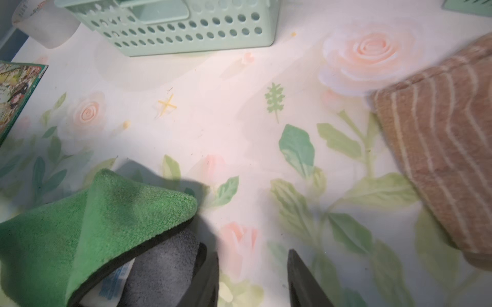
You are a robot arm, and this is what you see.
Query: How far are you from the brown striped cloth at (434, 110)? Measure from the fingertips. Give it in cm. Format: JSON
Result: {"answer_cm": 17.1}
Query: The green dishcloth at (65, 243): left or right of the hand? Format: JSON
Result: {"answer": "left"}
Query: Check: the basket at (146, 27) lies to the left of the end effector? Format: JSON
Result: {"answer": true}
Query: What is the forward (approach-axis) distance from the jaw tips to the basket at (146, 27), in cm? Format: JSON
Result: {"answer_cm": 18.9}
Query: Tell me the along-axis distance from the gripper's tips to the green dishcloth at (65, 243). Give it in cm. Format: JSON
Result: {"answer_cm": 5.7}
